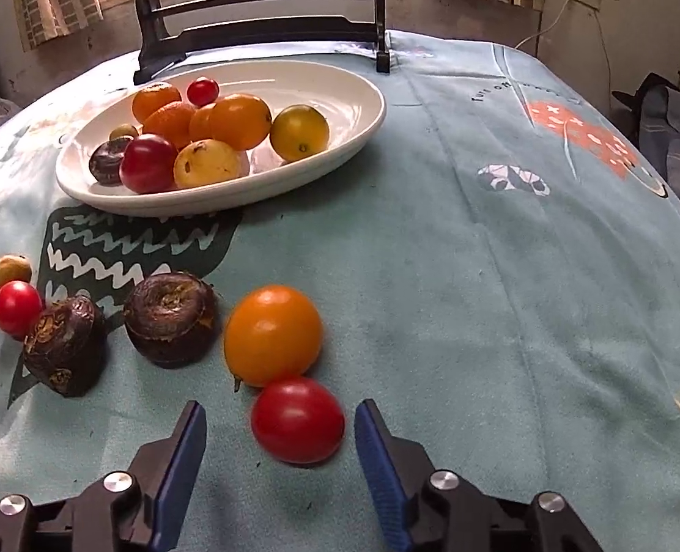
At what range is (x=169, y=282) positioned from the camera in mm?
152

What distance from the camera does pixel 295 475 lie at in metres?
0.115

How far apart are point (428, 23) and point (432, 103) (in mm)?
859

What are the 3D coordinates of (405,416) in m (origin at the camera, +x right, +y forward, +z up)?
(0.025, 0.130, -0.051)

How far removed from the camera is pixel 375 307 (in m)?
0.166

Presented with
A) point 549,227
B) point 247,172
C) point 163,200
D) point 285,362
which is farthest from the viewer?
point 247,172

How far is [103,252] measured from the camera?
19.3 cm

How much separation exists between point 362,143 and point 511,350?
0.479ft

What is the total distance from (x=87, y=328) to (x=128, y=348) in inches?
0.90

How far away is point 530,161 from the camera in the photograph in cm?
24.3

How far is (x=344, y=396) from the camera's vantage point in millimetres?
136

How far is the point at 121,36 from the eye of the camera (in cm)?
94.1

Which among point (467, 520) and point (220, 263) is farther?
point (220, 263)

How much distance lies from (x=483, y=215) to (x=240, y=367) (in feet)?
0.534

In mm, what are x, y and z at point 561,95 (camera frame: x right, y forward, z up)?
(298, 391, 240)

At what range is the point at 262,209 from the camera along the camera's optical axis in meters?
0.208

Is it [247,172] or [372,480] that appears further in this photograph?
[247,172]
